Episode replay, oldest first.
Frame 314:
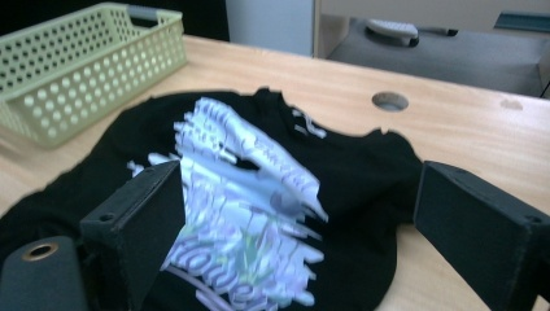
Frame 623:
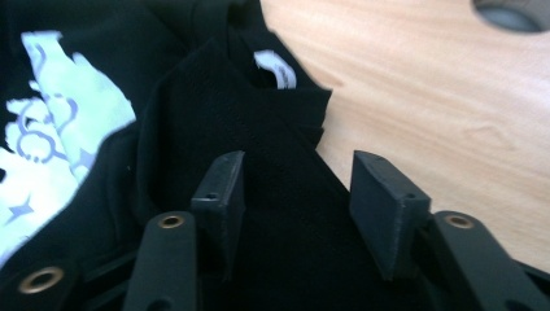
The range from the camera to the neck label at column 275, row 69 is 0.137 m.
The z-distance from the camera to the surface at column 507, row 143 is 0.129 m.
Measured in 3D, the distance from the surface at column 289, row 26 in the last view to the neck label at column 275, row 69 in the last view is 0.056 m.
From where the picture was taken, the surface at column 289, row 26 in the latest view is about 0.176 m away.
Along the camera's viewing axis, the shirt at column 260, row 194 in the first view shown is 0.288 m out.
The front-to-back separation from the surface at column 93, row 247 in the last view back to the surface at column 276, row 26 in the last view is 0.081 m.
